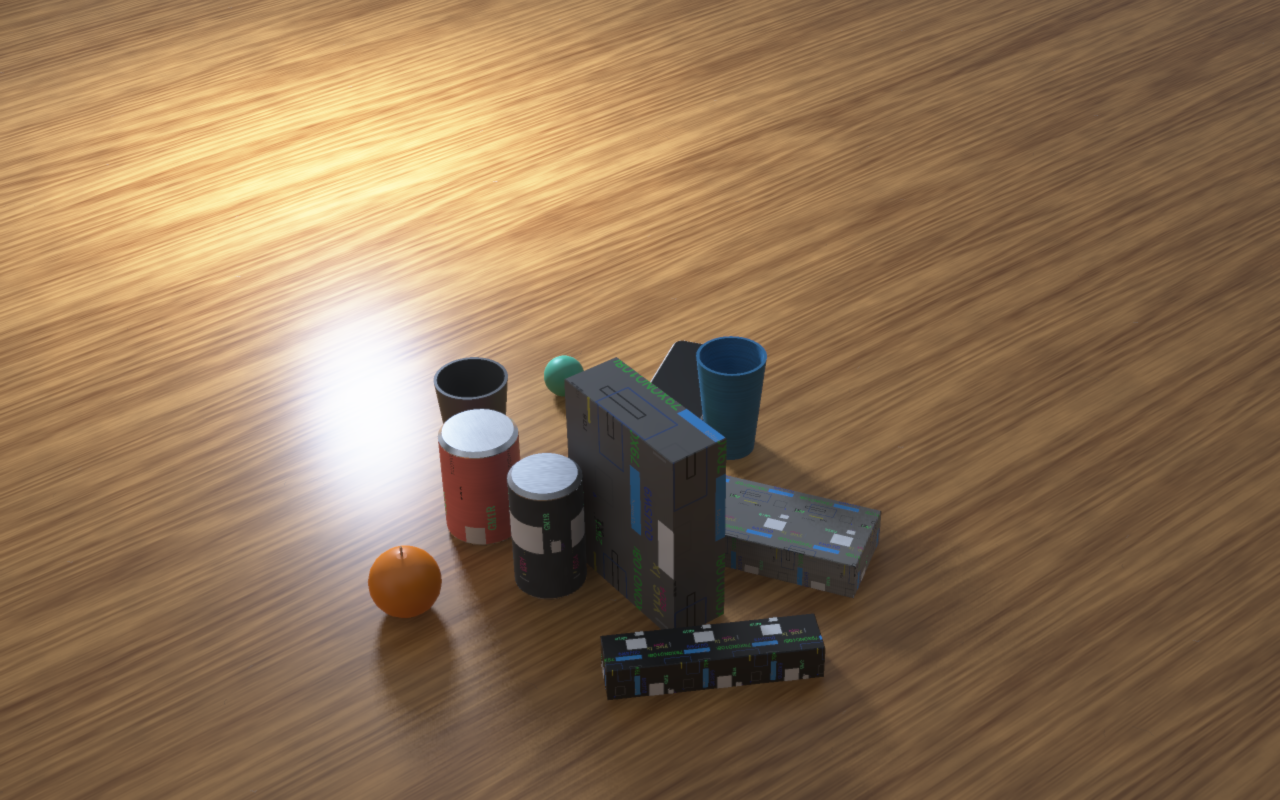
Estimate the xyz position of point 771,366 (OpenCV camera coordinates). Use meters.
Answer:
(0.141, -0.036, 1.893)

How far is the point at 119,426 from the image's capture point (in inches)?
71.80

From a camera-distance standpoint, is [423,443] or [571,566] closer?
[571,566]

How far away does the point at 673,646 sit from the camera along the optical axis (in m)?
1.493

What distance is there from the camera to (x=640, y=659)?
148.1 centimetres

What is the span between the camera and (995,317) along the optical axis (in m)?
1.964

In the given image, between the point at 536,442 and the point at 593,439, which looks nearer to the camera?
the point at 593,439

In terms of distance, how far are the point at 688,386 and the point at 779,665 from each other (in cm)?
43.5

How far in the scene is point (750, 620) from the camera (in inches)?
59.74

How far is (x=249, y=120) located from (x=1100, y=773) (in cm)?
149.2

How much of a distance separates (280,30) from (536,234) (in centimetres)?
74.2

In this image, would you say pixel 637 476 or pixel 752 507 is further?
pixel 752 507

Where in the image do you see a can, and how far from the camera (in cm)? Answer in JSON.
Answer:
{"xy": [478, 474], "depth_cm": 160.5}

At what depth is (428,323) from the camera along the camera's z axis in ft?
6.475

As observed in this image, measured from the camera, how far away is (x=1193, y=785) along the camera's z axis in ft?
4.603

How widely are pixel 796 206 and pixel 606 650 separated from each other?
0.849 metres

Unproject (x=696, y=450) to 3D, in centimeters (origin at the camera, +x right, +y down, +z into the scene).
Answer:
(4.6, 4.1, 144.8)

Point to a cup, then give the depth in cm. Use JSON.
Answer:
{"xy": [732, 390], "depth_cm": 170.0}

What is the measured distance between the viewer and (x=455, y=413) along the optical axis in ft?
5.518
